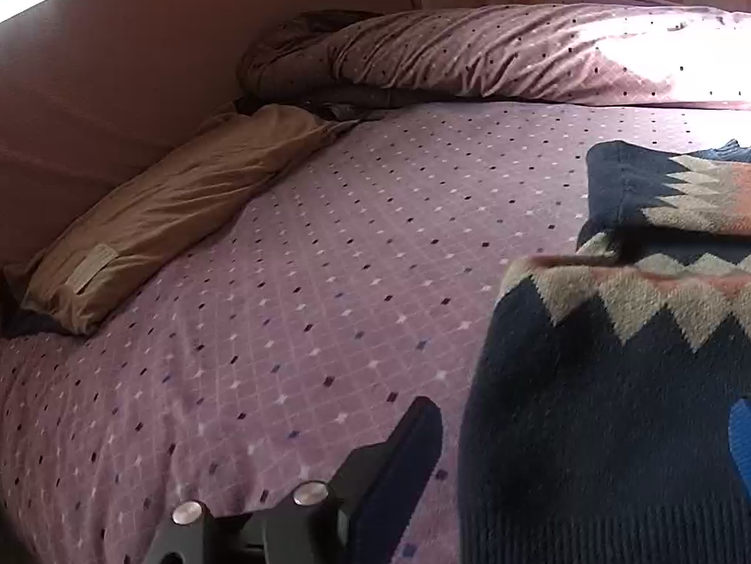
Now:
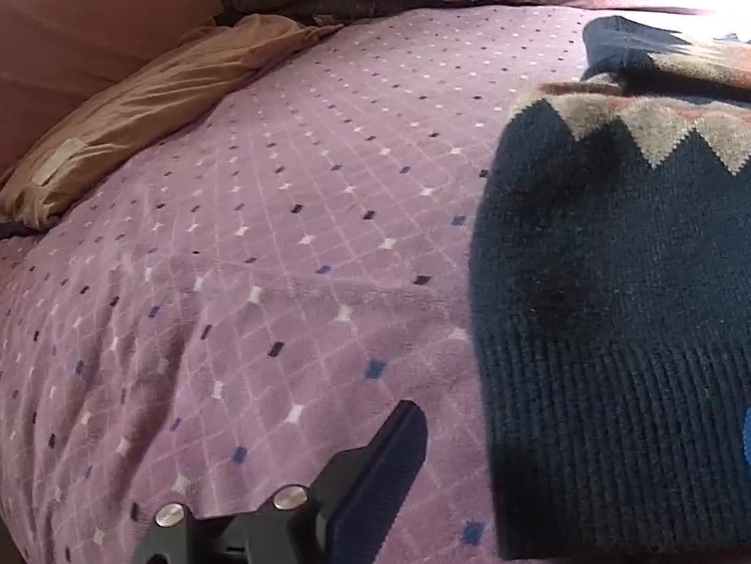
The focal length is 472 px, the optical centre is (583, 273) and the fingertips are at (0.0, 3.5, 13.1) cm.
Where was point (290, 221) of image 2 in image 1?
[324, 395]
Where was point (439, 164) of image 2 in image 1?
[450, 342]
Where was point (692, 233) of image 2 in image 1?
[640, 419]
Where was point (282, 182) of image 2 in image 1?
[312, 346]
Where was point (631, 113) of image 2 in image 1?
[609, 287]
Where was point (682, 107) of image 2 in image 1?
[662, 275]
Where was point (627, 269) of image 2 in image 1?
[581, 454]
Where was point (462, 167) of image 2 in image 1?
[471, 346]
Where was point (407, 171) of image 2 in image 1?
[423, 348]
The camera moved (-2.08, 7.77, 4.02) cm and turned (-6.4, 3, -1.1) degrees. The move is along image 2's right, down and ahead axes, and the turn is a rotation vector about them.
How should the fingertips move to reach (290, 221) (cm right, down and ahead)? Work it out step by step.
Match in image 1: (324, 395)
Lens distortion: too large to triangulate
Estimated depth ≈ 23.1 cm
Right of the camera ≈ -16.8 cm
Down from the camera ≈ -3.0 cm
Offset = (right, down, depth) - fingertips = (-16.8, -3.0, 23.1) - (0.0, 3.5, 13.1) = (-16.8, -6.5, 10.0) cm
If I closed now, would that point be between the fingertips? no
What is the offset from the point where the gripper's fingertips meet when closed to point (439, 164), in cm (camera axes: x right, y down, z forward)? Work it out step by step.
Match in image 1: (450, 342)
Lens distortion: too large to triangulate
Estimated depth ≈ 28.0 cm
Right of the camera ≈ -9.0 cm
Down from the camera ≈ -6.8 cm
Offset = (right, down, depth) - fingertips = (-9.0, -6.8, 28.0) - (0.0, 3.5, 13.1) = (-9.0, -10.3, 14.9) cm
If I closed now, would that point be between the fingertips? no
